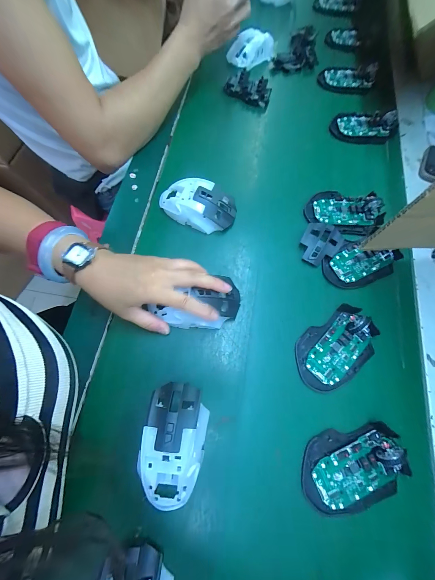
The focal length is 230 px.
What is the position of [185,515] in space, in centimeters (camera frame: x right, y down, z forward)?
(-3.4, 24.0, 24.8)

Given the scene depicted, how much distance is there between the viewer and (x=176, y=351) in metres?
0.305

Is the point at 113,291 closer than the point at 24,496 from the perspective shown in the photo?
No

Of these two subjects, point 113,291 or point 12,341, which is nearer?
point 12,341

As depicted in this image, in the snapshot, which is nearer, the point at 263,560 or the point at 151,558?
the point at 151,558

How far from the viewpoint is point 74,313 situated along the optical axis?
29.5cm

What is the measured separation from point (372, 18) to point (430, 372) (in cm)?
71.1

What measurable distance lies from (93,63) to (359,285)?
603 mm

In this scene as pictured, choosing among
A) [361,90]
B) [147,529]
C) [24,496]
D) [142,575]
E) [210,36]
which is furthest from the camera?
[361,90]

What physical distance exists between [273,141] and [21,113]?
43.0cm

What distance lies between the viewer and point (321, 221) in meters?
0.351

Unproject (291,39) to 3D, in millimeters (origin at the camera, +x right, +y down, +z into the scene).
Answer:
(153, -520, 485)

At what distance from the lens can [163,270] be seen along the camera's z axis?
263mm

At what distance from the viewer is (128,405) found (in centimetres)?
29.3

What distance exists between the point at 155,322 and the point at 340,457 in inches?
10.03

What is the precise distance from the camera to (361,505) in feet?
0.794

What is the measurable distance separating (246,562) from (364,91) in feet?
2.503

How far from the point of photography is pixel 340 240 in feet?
1.114

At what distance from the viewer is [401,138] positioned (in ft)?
1.369

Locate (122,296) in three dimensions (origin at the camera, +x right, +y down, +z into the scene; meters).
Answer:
(-0.102, 0.007, 0.251)

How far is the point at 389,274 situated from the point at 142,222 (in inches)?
14.53

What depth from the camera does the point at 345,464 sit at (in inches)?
9.98

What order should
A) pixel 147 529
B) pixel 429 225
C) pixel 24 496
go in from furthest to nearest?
pixel 429 225 → pixel 147 529 → pixel 24 496
